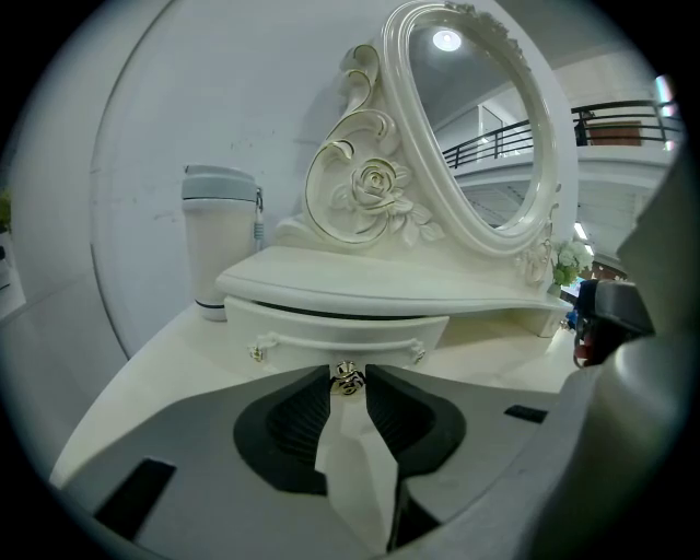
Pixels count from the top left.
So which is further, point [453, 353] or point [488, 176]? point [488, 176]
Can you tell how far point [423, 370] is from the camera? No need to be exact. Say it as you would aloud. seven inches
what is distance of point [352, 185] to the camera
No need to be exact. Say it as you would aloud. seven inches
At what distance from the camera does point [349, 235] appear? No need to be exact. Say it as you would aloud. nine inches
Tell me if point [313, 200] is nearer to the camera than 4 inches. no
